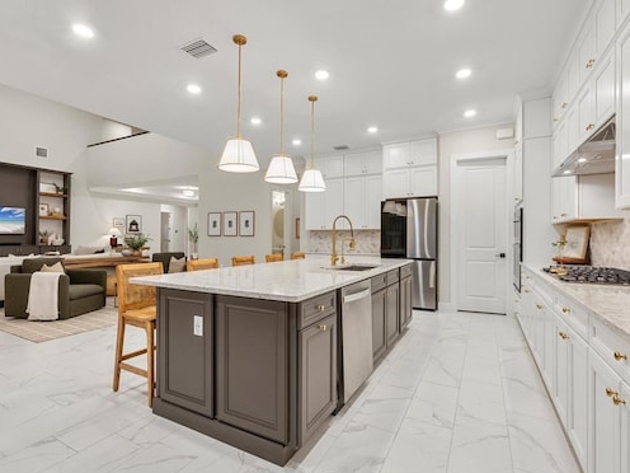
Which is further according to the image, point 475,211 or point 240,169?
point 475,211

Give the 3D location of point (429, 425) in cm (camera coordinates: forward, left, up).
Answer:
(219, -75, -123)

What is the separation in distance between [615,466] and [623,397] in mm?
279

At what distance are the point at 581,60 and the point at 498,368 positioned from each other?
2692mm

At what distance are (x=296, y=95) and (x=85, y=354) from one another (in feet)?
11.9

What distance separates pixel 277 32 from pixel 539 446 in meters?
3.42

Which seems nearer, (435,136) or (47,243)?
(435,136)

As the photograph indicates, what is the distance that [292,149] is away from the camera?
668 centimetres

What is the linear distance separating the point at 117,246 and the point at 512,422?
11.0 meters

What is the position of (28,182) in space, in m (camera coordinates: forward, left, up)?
(9.54, 8.09, 1.54)

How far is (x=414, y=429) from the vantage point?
215 cm

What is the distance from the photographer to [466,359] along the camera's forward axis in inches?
130

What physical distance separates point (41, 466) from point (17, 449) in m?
0.28

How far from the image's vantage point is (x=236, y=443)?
1950mm

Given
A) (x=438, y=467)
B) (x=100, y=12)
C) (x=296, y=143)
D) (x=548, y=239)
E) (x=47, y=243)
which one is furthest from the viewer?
(x=47, y=243)

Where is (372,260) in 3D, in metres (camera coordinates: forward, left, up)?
(4.46, -0.78, -0.31)

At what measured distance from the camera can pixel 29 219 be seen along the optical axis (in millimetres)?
9422

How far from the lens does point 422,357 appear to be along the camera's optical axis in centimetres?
336

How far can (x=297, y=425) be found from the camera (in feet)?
5.88

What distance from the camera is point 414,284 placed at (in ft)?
17.6

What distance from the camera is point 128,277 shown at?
2.55 m

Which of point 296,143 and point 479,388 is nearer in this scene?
point 479,388

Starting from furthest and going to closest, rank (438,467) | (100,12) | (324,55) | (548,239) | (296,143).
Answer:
(296,143), (548,239), (324,55), (100,12), (438,467)
